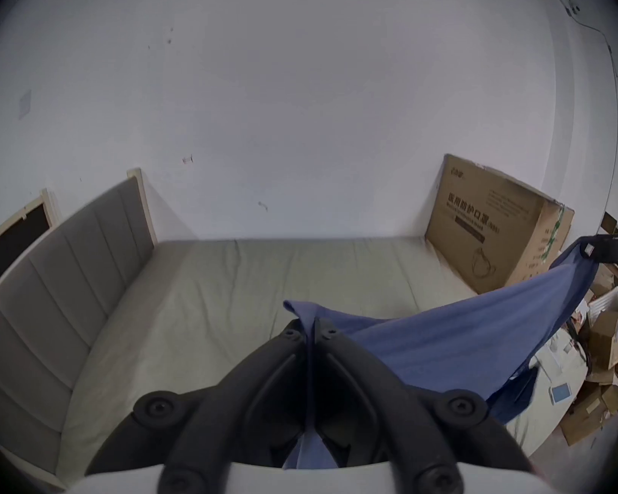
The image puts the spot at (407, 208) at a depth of 106 cm.
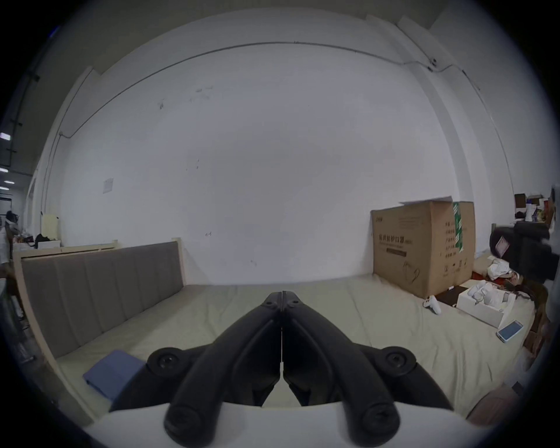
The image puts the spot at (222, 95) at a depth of 119 cm.
